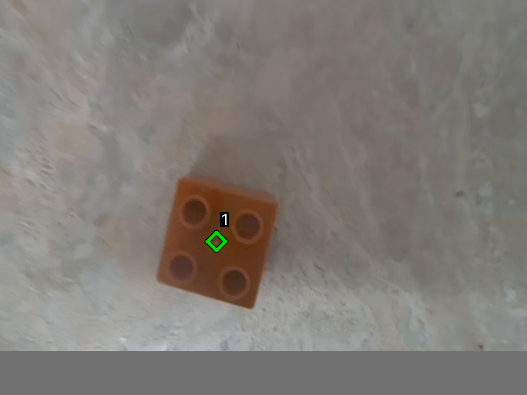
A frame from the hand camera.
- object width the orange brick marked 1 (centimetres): 3.3
